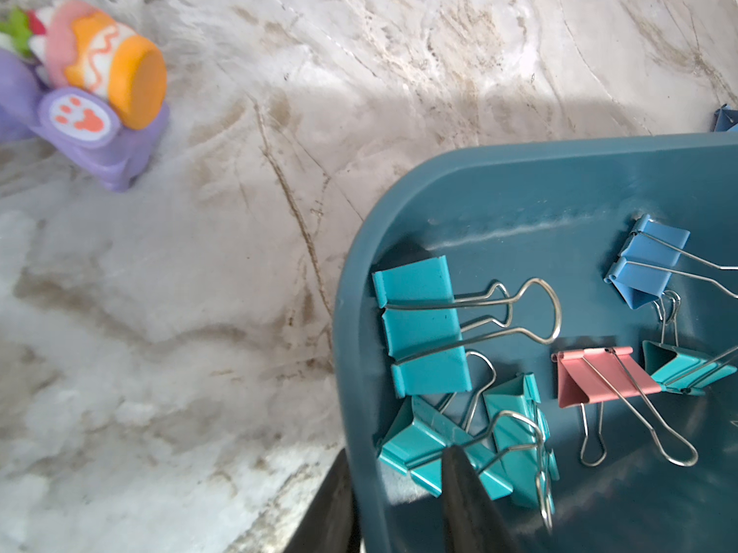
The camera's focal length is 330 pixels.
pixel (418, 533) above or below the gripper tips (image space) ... below
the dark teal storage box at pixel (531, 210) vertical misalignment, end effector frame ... up by 4.4 cm
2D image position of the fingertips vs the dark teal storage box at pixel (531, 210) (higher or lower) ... lower
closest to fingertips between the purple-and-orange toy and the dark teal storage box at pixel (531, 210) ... dark teal storage box
